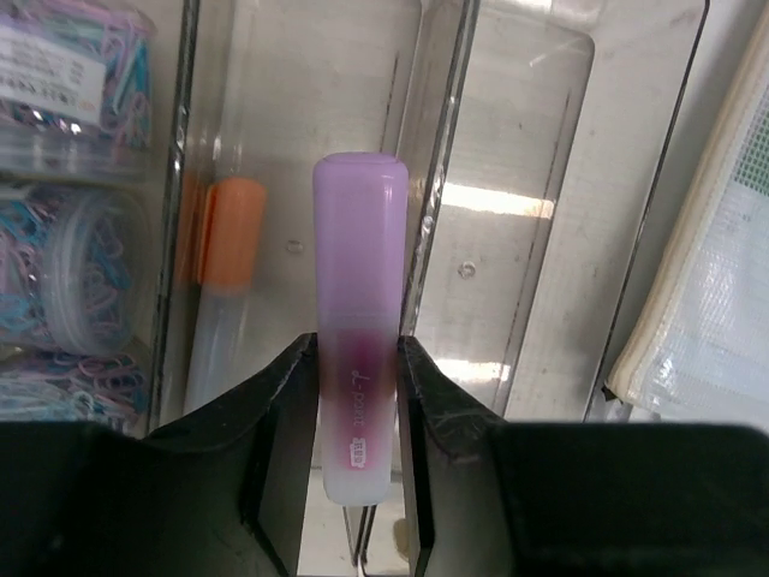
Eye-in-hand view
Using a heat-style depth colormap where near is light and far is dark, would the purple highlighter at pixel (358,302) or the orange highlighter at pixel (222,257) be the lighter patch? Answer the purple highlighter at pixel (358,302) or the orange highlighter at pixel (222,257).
The purple highlighter.

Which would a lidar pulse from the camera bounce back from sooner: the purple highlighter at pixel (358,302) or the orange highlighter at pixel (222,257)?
The purple highlighter.

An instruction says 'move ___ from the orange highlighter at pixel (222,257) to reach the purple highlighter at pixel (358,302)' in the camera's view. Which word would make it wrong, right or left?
Left.

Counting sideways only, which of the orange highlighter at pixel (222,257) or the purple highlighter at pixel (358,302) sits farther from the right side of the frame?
The orange highlighter.

